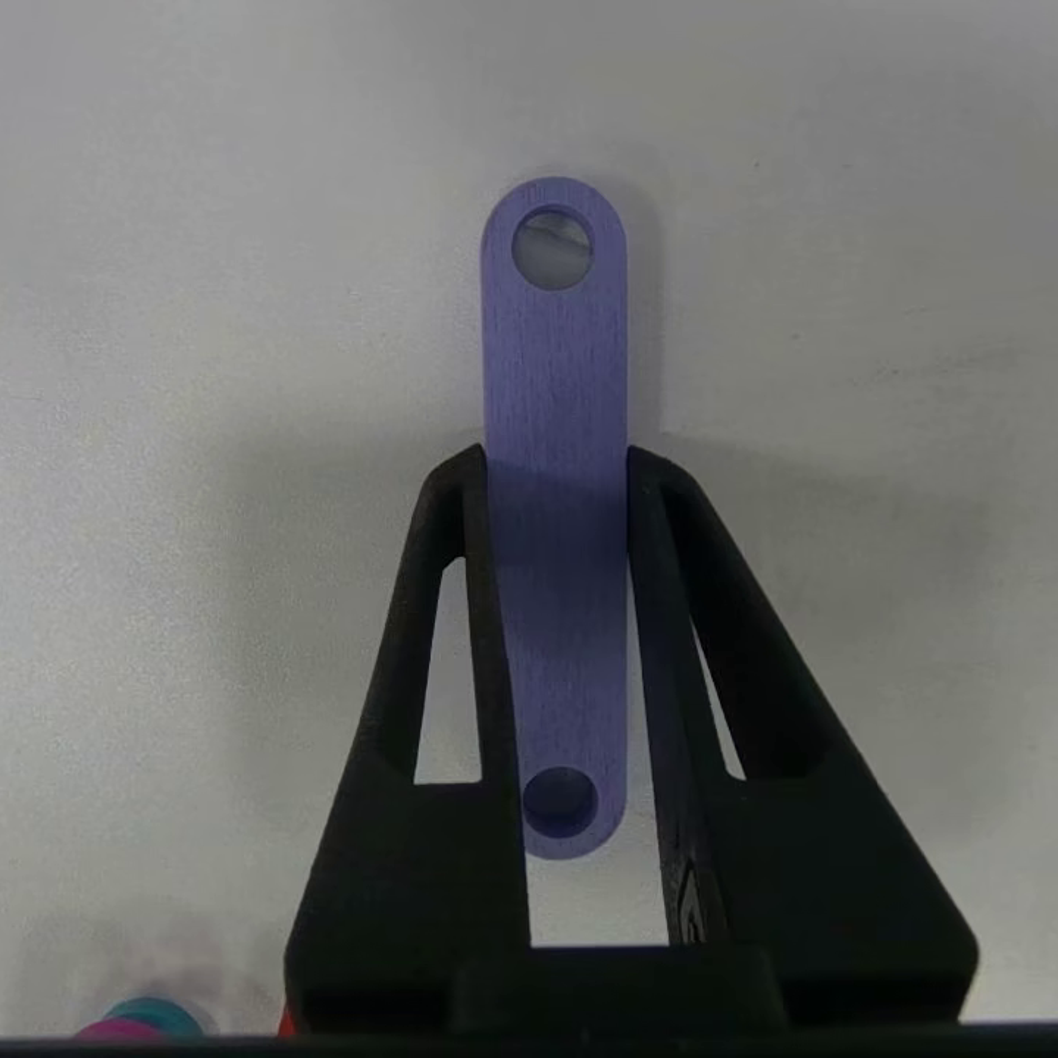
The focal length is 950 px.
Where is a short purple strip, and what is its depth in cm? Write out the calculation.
Position in the image: (553, 368)
Edges: (554, 178), (554, 858)
Span in pixels = 858 − 178 = 680 px
Actual span ≈ 8.4 cm
Distance = focal length × actual span / span in pixels = 950 × 8.4 / 680 = 11.7 cm
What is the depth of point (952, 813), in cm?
13.0
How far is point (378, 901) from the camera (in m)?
0.070
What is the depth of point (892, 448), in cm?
12.4
